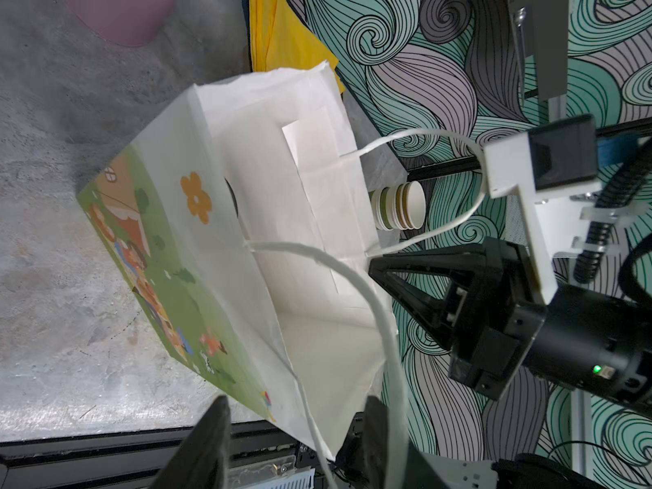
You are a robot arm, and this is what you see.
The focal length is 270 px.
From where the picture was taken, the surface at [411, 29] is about 60.7 cm away.
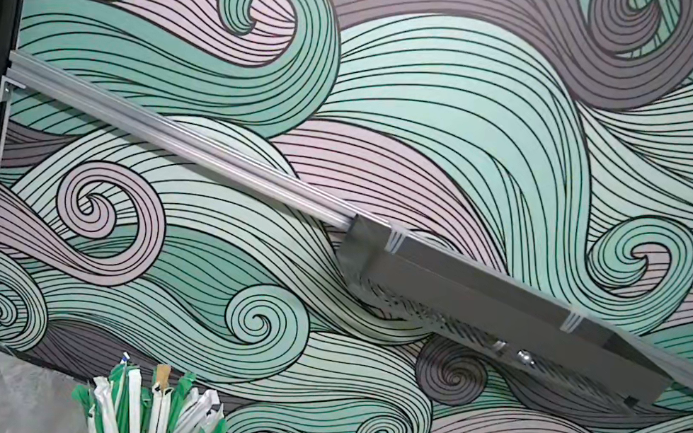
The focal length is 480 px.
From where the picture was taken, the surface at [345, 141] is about 66.6 cm away.
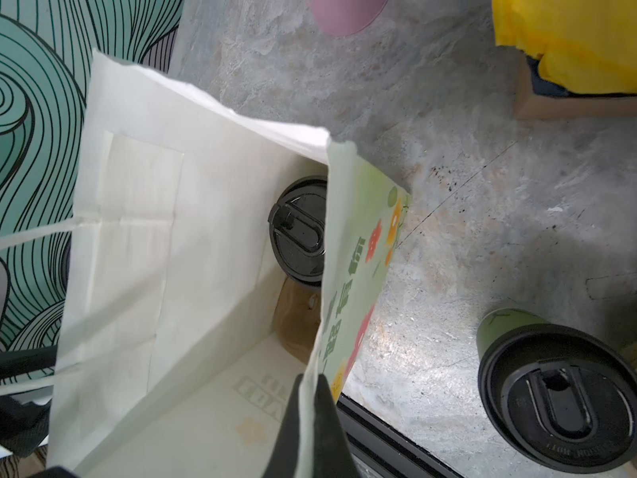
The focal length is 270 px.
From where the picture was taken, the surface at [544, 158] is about 27.2 cm away.
